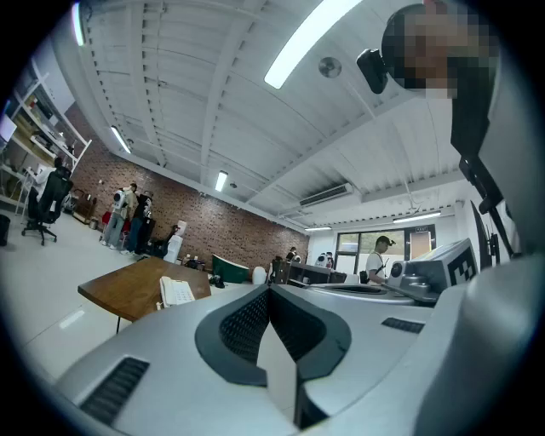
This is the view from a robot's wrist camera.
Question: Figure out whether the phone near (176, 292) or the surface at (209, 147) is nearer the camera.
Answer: the phone near (176, 292)

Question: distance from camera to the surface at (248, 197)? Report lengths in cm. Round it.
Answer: 439 cm

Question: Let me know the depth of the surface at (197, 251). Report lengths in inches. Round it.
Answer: 139 in

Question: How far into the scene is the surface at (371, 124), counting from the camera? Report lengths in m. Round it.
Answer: 1.23 m

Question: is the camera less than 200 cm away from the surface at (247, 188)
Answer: no

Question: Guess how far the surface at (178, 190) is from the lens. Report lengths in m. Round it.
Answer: 3.51 m

